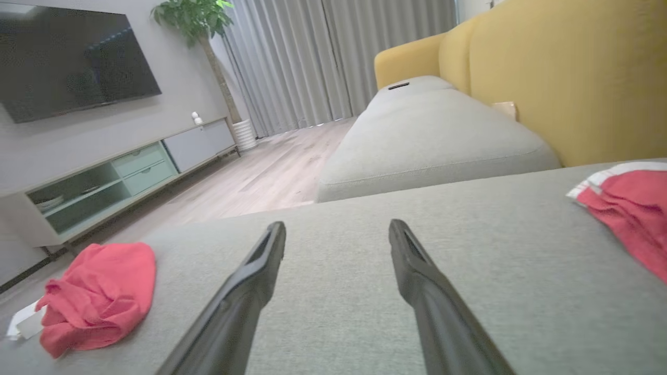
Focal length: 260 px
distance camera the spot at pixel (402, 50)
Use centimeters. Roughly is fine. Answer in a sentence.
Looking through the camera, the spot at pixel (402, 50) is about 246 cm away.

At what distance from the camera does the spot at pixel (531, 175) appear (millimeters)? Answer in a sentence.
In this image, the depth of the spot at pixel (531, 175) is roughly 363 mm.

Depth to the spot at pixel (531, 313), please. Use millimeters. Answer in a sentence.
Looking through the camera, the spot at pixel (531, 313) is about 177 mm away.

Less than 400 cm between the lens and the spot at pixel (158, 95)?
Yes

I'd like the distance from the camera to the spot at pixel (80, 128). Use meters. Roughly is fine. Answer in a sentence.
The depth of the spot at pixel (80, 128) is 1.89 m.

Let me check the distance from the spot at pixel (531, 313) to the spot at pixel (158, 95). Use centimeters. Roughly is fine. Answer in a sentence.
The 3D distance between the spot at pixel (531, 313) and the spot at pixel (158, 95) comes to 321 cm.

